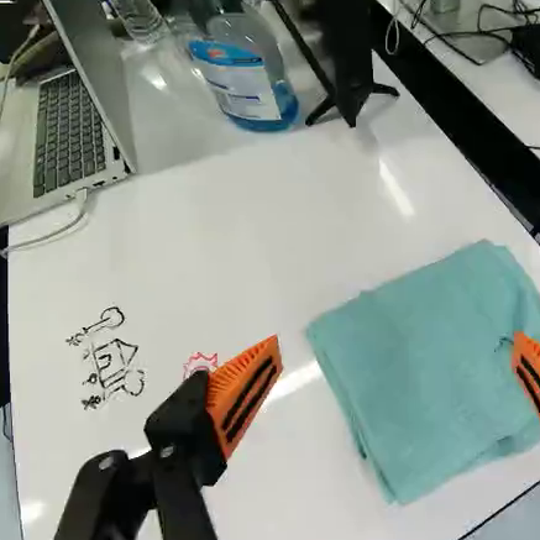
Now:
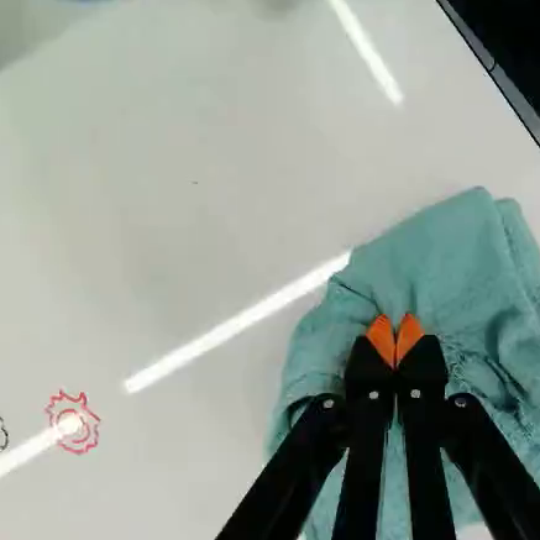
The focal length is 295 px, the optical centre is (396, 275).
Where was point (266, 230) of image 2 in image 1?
[353, 259]
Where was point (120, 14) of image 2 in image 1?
[278, 142]
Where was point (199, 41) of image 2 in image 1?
[323, 160]
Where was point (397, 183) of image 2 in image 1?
[434, 237]
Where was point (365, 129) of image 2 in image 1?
[416, 208]
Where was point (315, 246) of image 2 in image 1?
[383, 269]
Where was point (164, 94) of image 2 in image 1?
[301, 184]
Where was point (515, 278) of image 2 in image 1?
[509, 291]
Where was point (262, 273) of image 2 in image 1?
[349, 283]
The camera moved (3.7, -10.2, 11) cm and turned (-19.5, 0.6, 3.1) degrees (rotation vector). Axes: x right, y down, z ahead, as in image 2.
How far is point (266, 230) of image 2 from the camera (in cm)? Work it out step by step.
Same point in image 1: (353, 259)
Lens distortion: small
Corrected for the turn = (353, 259) rotated by (19.5, -0.6, -3.1) degrees = (342, 155)
Parallax in x = 342 − 266 = 76 px
Pixels from centre = 342 − 396 = -54 px
Depth = (focal length × move right − pixels from centre × move ahead) ÷ parallax = (295 × 3.7 − (-54) × 11) ÷ 76 = (1091.5 − (-594)) ÷ 76 = 1685.5 ÷ 76 = 22.2 cm
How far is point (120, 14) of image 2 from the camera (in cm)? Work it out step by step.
Same point in image 1: (278, 142)
Lens distortion: too large to triangulate
Depth by eye ≈ 23.3 cm
